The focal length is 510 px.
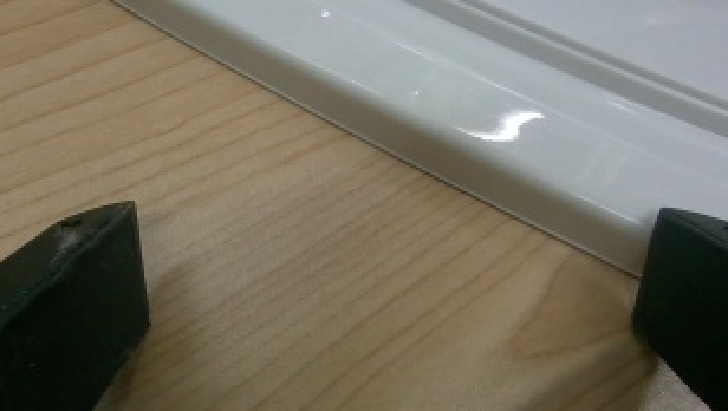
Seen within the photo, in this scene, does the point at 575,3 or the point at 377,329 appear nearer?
the point at 377,329

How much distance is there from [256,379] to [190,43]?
83 millimetres

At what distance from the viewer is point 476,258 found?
0.104 m

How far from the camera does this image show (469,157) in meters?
0.105

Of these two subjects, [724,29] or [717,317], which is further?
[724,29]

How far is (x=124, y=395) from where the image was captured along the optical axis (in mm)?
92

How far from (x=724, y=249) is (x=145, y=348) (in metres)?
0.096

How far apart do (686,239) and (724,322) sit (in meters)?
0.012

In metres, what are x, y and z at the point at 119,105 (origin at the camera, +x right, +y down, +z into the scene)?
(-0.058, -0.024, 0.119)

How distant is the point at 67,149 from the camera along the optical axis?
0.371 feet

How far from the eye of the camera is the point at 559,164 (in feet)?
0.302

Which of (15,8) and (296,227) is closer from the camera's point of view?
(296,227)

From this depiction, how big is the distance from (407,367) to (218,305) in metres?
0.038

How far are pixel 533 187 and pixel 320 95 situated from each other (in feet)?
0.162

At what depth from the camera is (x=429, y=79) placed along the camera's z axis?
0.366 ft

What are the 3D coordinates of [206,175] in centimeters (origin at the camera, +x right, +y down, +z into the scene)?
(-3.5, -0.7, 11.2)

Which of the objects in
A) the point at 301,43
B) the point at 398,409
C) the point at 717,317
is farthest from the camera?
the point at 301,43

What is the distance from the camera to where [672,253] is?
0.079 m

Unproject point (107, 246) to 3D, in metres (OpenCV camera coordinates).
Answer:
(-0.037, 0.006, 0.073)

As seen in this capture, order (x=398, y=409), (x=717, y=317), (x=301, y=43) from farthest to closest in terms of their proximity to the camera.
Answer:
(x=301, y=43)
(x=398, y=409)
(x=717, y=317)

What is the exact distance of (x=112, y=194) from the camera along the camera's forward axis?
0.109m

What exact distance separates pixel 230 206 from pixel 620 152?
0.077 metres

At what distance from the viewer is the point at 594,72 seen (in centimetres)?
10.3
